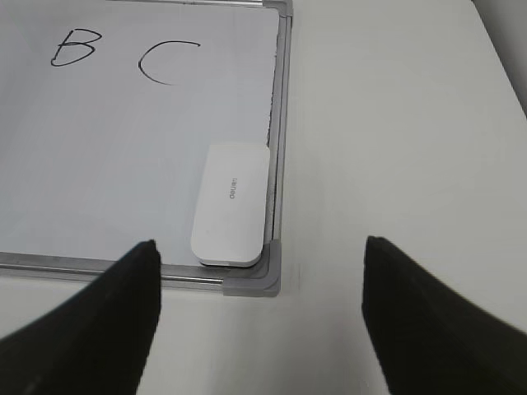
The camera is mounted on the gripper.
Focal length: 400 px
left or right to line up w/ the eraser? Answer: left
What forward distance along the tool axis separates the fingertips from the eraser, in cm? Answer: approx. 23.7 centimetres
